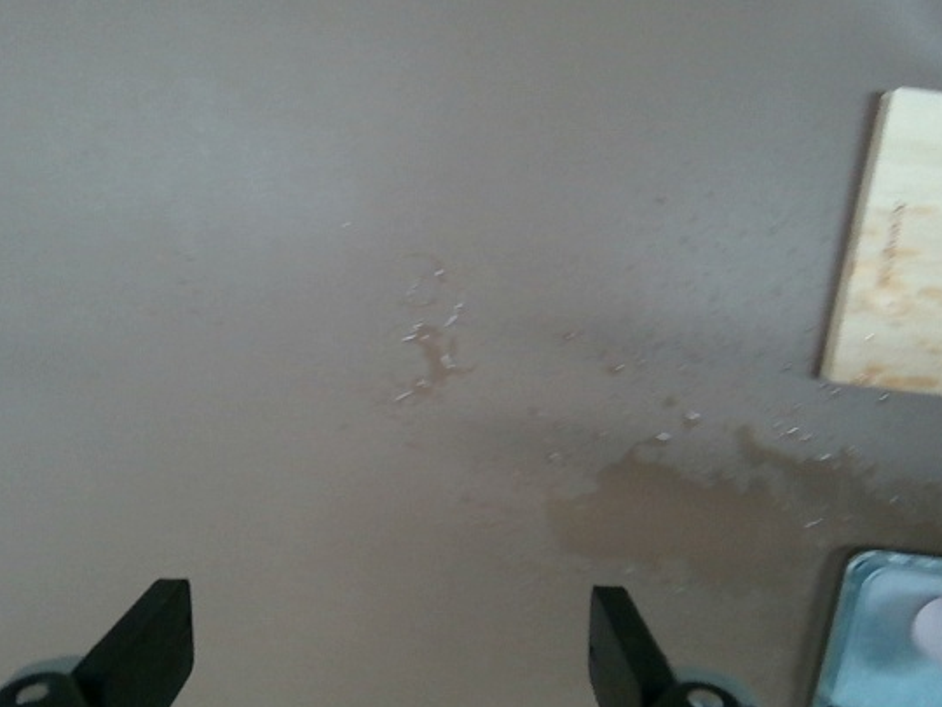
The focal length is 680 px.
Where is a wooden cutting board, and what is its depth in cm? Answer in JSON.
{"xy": [907, 329], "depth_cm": 56.5}
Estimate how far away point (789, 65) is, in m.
0.539
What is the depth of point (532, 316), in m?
0.571
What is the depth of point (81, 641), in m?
0.614
